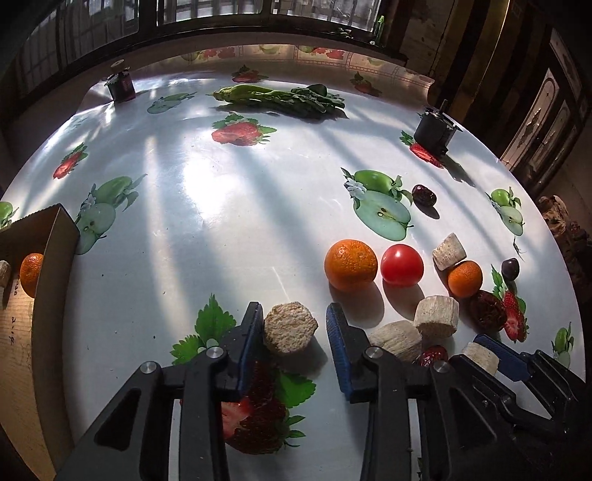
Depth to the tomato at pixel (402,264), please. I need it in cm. approximately 13.4cm
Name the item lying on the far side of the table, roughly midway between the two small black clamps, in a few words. a bunch of leafy greens
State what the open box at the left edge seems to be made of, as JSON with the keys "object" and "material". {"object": "open box", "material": "cardboard"}
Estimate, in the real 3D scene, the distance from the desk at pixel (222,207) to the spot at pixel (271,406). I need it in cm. approximately 14.1cm
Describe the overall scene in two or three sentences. A table with a shiny white covering printed with strawberries and green apples stands by a barred window, with sunlight and shadows falling across it. Oranges, a tomato, pale beige chunks, dark wrinkled fruits and a bunch of leafy greens are spread over it, and an open box stands at the left. Black gripper jaws reach in from the bottom, with one beige chunk between them.
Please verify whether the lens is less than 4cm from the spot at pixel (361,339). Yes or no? no
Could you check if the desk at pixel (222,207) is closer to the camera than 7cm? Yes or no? no
